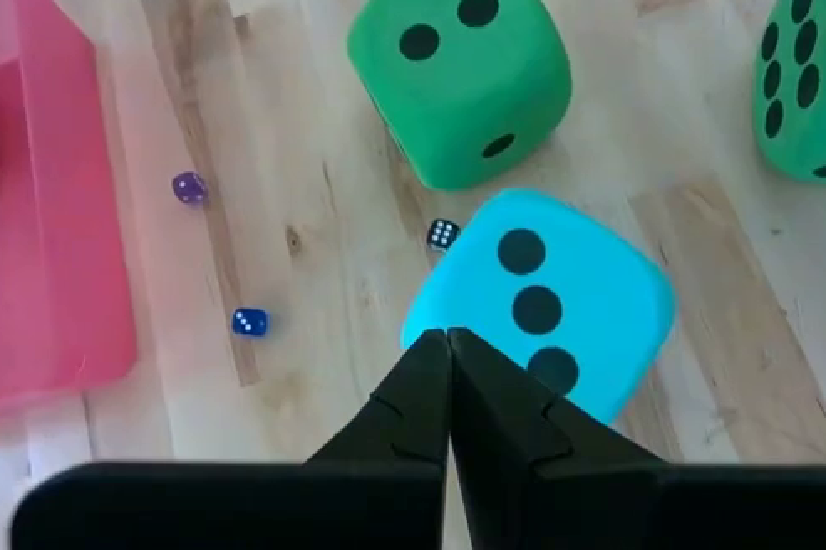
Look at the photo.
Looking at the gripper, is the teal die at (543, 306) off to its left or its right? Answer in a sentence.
Horizontally, the teal die at (543, 306) is offset from the gripper to the right.
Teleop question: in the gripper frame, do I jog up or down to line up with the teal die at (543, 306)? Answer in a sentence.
To aim directly at the teal die at (543, 306), the end effector must shift, in its own frame, down.
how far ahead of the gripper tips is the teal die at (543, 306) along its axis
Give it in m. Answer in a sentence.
Only counting the approach direction, the teal die at (543, 306) is forward of the fingertip plane by 0.073 meters.
